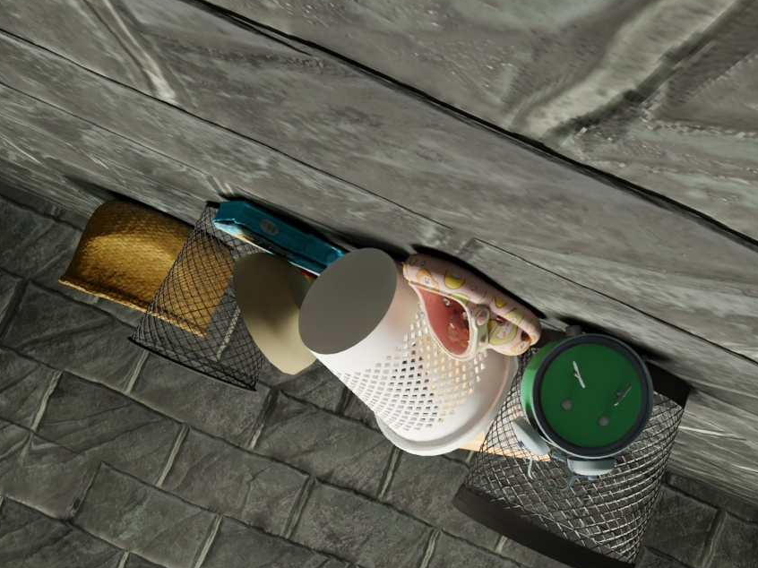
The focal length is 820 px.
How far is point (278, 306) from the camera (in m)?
0.941
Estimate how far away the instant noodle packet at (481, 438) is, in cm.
110.5
